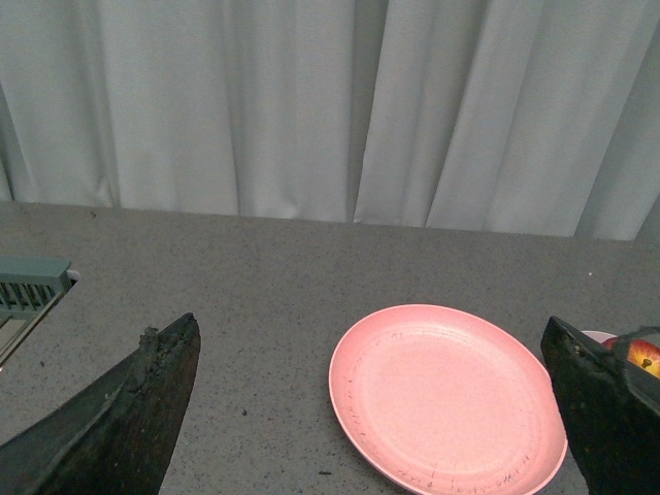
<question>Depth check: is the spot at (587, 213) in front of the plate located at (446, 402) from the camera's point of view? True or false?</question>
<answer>False.</answer>
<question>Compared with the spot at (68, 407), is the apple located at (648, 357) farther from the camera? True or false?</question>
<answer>True.</answer>
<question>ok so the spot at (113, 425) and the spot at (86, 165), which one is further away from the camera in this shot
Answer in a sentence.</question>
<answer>The spot at (86, 165) is further.</answer>
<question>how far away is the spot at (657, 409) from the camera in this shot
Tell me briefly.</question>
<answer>Somewhere near 6.8 cm.</answer>
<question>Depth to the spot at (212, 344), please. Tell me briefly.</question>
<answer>Maybe 45.7 cm.</answer>
